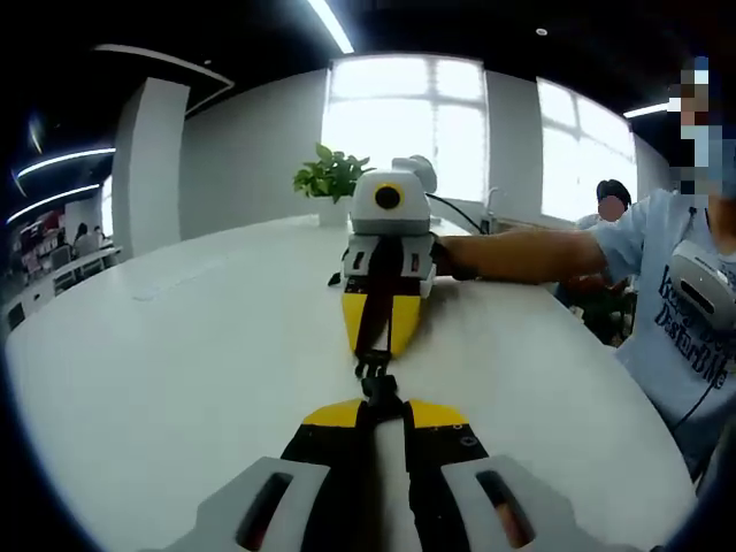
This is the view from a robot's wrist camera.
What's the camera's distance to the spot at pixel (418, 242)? 0.24 m.
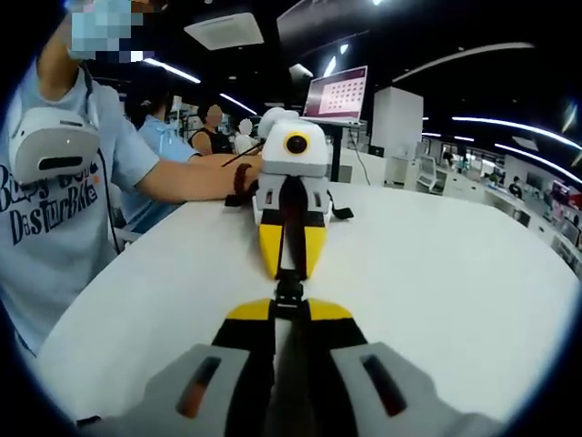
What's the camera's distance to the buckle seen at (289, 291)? 0.13 m.
